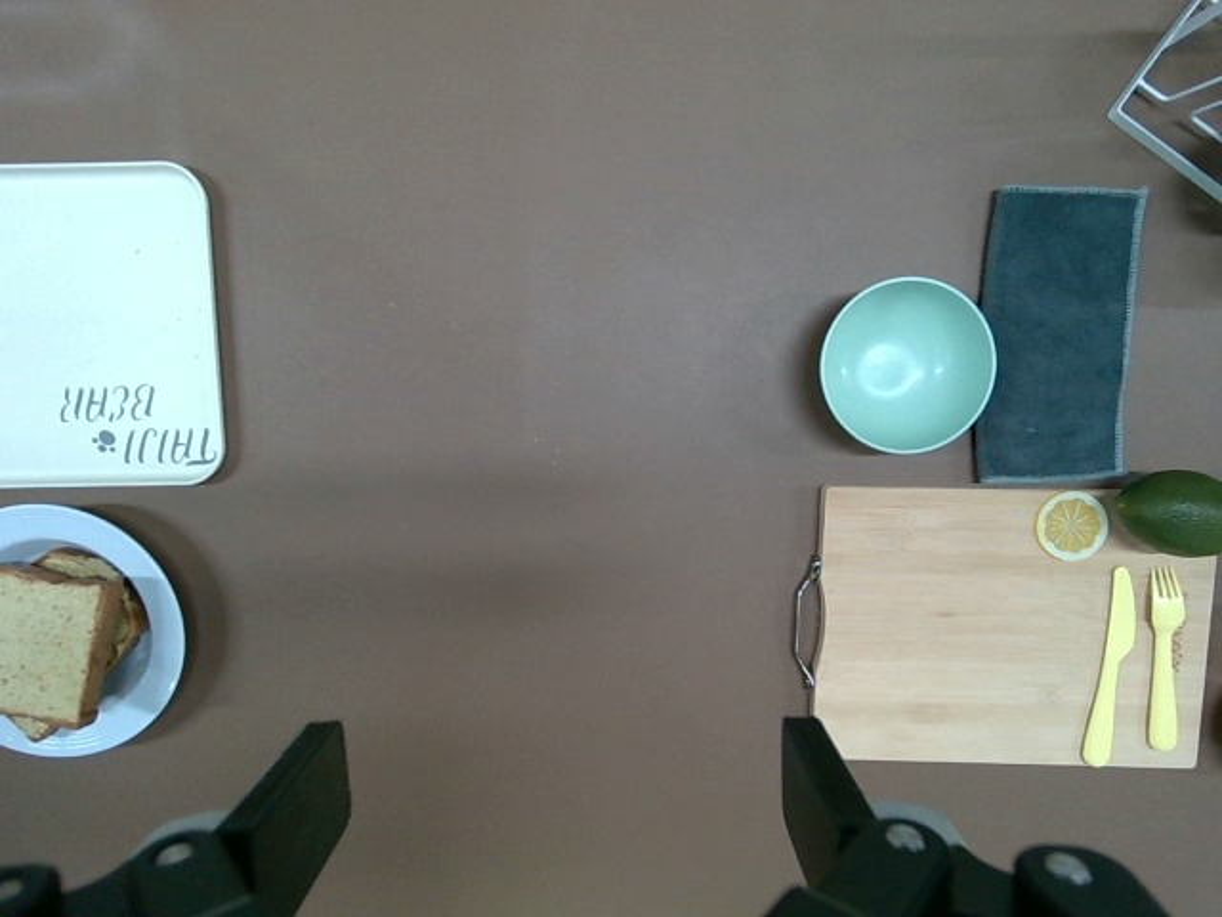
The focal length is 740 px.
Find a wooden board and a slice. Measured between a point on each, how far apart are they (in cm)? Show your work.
Wooden board: pixel (961, 635), depth: about 61.9 cm
Slice: pixel (58, 625), depth: about 57.4 cm
Gap in the image plane: about 72.9 cm
Depth gap = 61.9 - 57.4 = 4.5 cm
Total distance = sqrt(gap in the image plane^2 + depth gap^2) = sqrt(72.9^2 + 4.5^2) = 73.0 cm
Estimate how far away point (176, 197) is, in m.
0.60
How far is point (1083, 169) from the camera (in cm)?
59.0
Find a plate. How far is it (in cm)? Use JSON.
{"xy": [142, 686], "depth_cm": 62.0}
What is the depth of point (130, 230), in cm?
60.8
